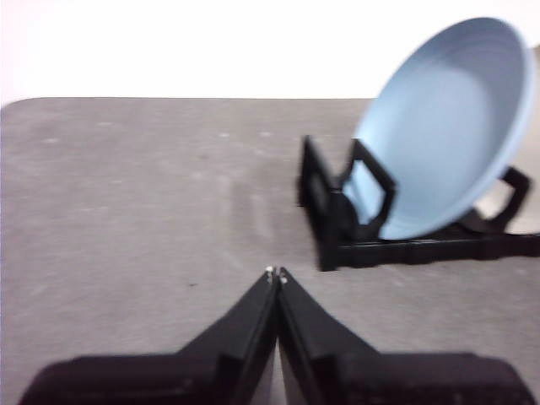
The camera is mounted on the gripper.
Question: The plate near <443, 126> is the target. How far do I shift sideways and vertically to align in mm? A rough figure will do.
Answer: right by 149, then up by 15

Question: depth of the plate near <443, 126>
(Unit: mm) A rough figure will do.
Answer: 343

